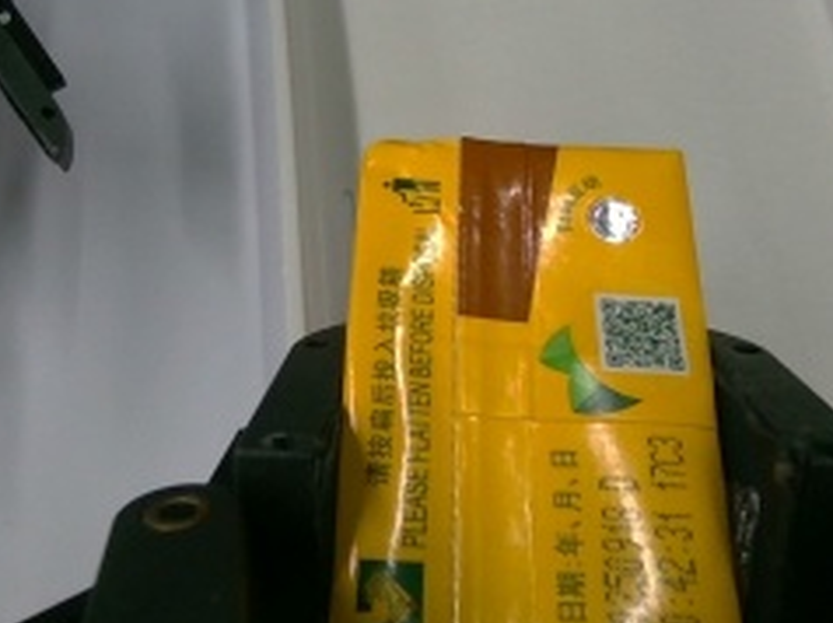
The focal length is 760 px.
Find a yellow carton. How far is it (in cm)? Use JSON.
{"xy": [537, 593], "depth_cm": 7.6}
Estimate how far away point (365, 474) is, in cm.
8.0
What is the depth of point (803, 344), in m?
0.24
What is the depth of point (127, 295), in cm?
25.1
